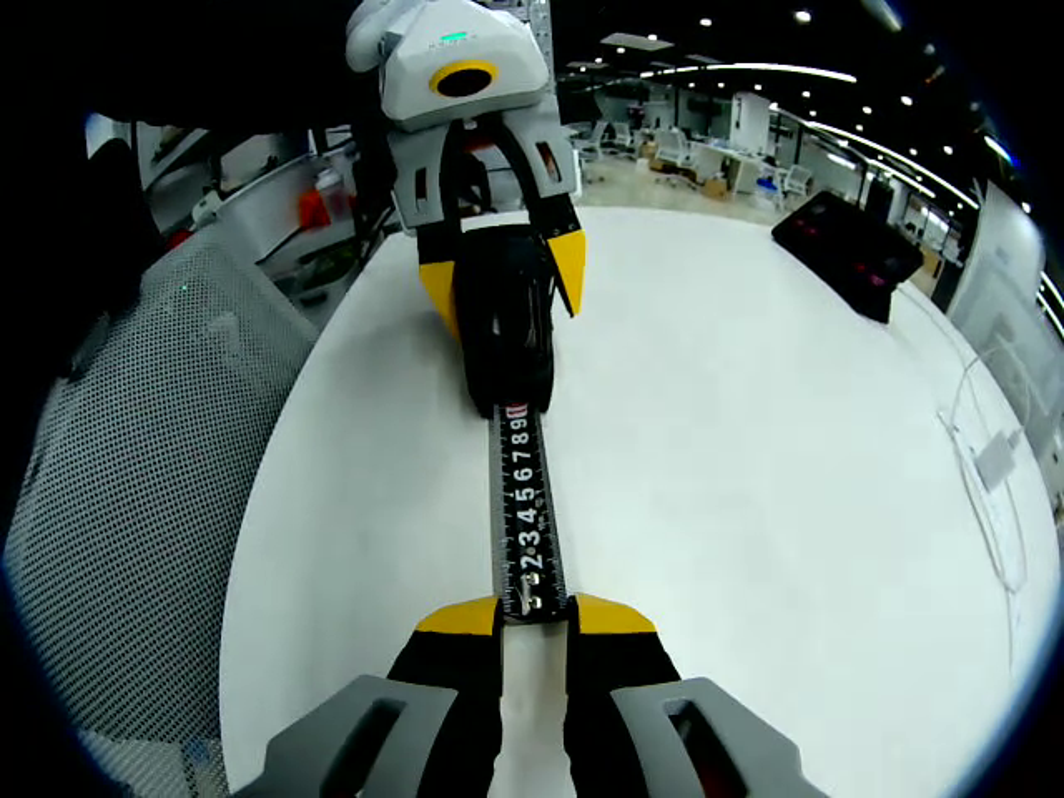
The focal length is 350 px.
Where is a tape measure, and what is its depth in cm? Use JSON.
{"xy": [529, 574], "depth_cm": 12.2}
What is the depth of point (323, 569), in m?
0.13
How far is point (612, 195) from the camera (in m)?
2.67
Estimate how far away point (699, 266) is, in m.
0.29
